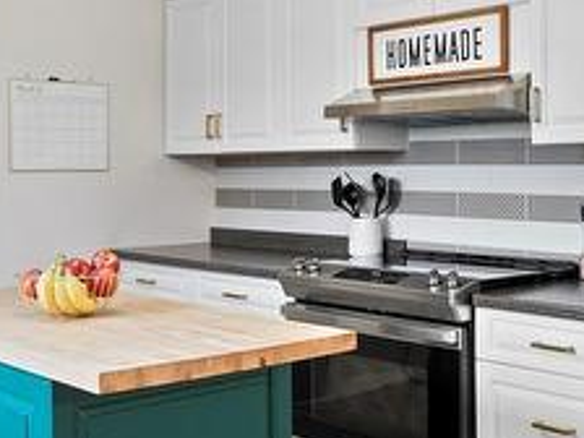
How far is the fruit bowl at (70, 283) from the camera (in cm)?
227.6
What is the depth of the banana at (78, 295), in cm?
224.0
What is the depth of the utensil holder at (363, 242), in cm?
382.2
